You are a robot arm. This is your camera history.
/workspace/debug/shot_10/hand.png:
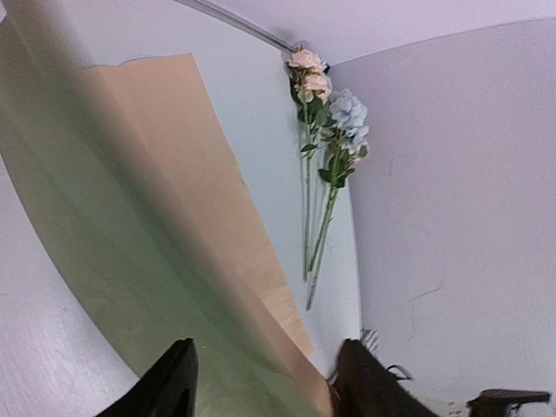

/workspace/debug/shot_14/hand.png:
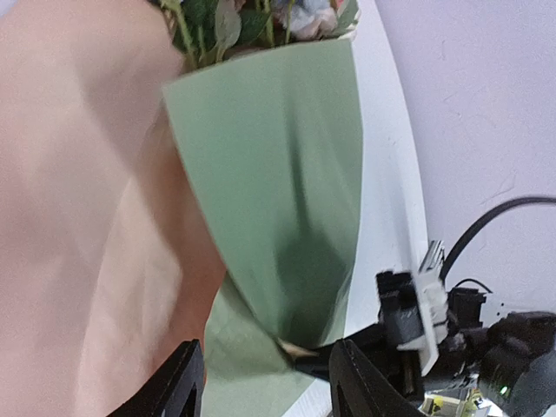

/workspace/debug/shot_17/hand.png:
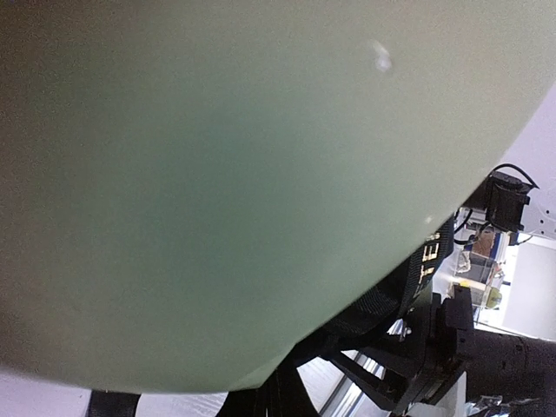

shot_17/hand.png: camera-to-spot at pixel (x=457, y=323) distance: 14.8 cm.
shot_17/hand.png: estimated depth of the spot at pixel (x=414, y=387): 15.0 cm.
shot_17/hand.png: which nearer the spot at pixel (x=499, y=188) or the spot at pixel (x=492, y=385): The spot at pixel (x=492, y=385).
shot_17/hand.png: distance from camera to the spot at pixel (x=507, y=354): 13.7 cm.
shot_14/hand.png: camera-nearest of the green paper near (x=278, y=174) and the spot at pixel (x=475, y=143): The green paper near (x=278, y=174).
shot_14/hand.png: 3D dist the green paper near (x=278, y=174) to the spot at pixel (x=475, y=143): 55.1 cm.
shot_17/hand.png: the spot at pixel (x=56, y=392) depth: 8.1 cm.
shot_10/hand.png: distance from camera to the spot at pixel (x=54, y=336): 19.4 cm.
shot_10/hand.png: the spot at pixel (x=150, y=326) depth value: 27.1 cm.
